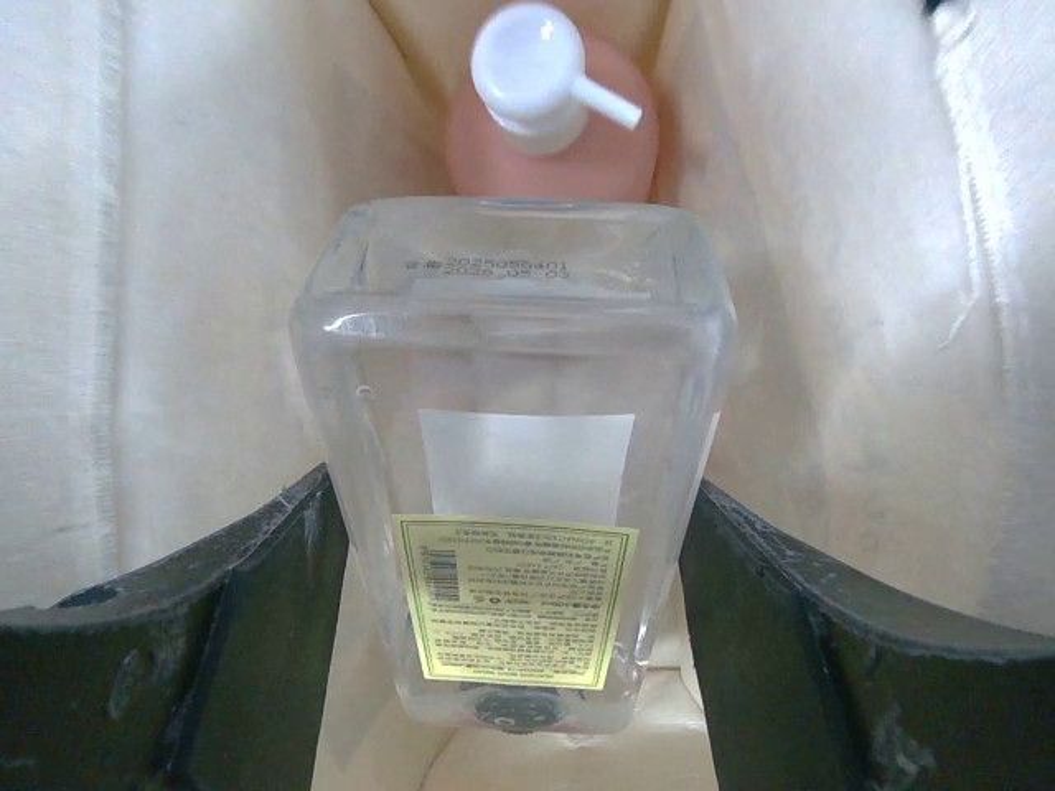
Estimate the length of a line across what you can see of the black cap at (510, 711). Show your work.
Actual size ~ 2.2 cm
Edges: (475, 711), (562, 711)
Size in the image = 562 - 475 = 87 px
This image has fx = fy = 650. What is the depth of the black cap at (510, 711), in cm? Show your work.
Depth = focal length * actual size / size in the image = 650 * 2.2 / 87 = 16.4 cm
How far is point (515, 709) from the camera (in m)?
0.161
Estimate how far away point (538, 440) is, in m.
0.106
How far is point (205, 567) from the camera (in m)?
0.086
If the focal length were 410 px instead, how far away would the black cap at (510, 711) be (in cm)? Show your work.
Depth = focal length * actual size / size in the image = 410 * 2.2 / 87 = 10.4 cm
